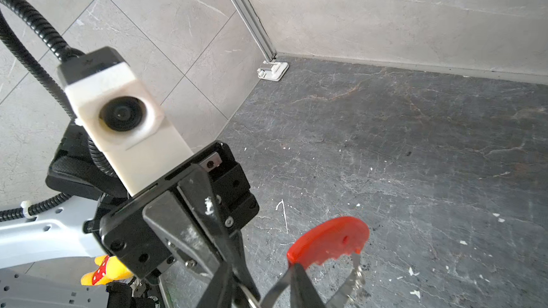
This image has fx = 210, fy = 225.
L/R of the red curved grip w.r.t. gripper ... right
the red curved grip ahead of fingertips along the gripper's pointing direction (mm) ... 23
